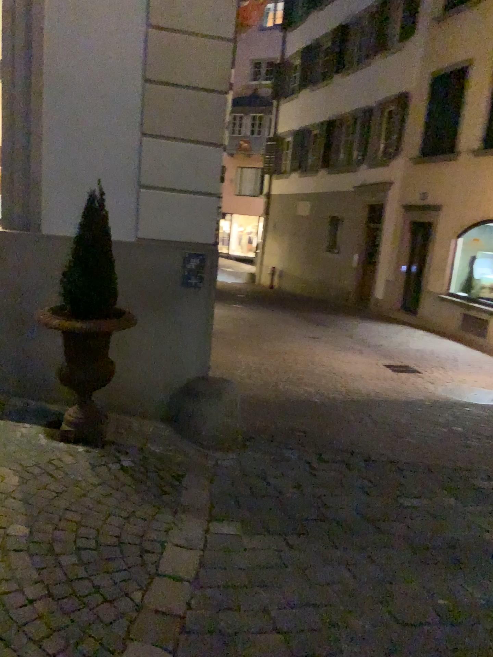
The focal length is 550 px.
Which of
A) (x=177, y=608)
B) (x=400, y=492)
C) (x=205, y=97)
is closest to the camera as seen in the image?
(x=177, y=608)

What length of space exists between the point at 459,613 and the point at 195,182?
2.76m

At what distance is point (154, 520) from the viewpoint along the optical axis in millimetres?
2555

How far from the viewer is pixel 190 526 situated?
2.59 metres

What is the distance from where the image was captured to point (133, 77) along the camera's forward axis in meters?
3.37

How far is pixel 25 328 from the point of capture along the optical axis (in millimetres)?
3545

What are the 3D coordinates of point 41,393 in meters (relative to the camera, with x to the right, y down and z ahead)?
(-1.35, 0.47, 3.62)

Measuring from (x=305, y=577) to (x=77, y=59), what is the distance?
122 inches

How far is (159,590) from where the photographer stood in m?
2.07

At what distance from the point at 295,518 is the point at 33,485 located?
131cm

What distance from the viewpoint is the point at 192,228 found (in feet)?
11.9

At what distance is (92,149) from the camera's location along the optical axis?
3.41m

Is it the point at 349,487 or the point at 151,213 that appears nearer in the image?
the point at 349,487

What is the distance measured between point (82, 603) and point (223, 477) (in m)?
1.40

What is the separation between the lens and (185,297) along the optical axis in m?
3.64

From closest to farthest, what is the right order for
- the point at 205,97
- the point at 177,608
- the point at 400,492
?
the point at 177,608
the point at 400,492
the point at 205,97

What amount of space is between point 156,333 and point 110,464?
99 cm

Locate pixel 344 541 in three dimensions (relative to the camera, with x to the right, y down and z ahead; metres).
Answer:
(0.47, 1.06, 2.62)

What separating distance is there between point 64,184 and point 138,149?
0.52 meters

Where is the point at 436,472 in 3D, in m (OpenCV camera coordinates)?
(1.28, 1.01, 3.66)

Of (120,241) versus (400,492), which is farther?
(120,241)

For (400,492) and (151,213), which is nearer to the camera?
(400,492)

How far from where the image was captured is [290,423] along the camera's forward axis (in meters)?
4.42
